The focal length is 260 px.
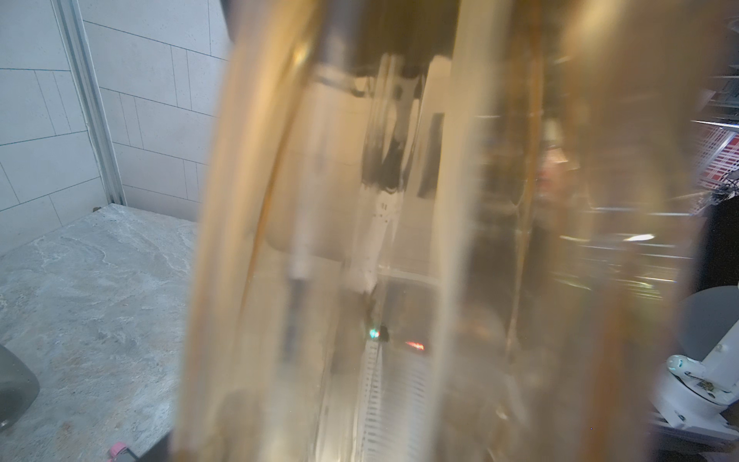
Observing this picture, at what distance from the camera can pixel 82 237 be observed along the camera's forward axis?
617 millimetres

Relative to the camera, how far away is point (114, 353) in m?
0.437

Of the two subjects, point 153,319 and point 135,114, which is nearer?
point 153,319

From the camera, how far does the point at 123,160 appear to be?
2.389ft

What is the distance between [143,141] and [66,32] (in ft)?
0.757

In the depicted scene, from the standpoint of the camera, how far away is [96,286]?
1.722 ft

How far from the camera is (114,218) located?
27.43 inches

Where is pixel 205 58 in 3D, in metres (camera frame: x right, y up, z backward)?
(-0.359, 0.404, -0.605)

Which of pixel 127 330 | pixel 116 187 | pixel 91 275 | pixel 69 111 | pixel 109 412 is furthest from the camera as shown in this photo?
pixel 116 187

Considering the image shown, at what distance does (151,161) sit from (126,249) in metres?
0.251

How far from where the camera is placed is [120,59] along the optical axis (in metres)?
0.611

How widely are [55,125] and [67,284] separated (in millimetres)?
365

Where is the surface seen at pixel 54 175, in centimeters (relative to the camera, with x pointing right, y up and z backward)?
(-73.3, 15.3, -62.1)

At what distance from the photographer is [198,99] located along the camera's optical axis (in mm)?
646

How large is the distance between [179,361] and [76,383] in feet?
0.430

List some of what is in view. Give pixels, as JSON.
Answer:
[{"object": "dark grey bottle", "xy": [16, 383]}]

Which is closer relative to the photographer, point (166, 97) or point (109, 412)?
point (109, 412)

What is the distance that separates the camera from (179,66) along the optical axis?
614mm
